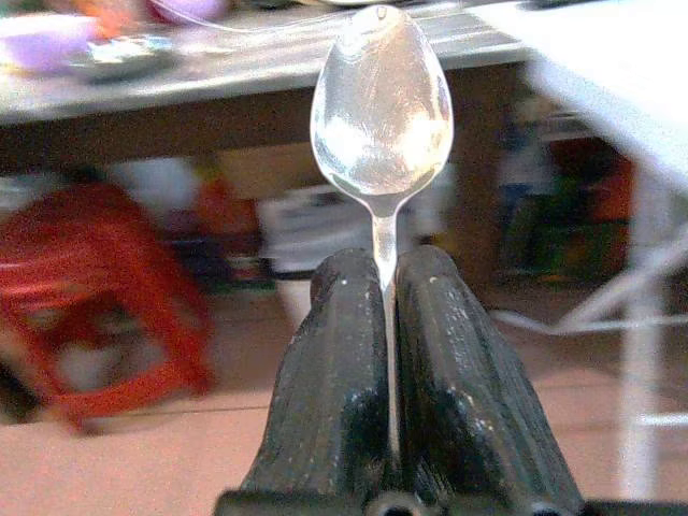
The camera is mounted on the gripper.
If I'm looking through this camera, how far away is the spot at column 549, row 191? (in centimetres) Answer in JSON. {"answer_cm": 93.8}
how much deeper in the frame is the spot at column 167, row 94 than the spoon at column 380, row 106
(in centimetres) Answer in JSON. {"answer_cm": 41.2}
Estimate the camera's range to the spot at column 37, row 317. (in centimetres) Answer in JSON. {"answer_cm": 86.3}
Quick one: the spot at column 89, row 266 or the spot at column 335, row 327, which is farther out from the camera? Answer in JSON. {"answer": "spot at column 89, row 266"}
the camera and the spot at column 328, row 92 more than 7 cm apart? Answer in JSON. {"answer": true}
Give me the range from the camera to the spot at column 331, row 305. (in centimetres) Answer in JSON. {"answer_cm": 7.3}
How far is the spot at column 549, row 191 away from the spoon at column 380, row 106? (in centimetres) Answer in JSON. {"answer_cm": 93.6}
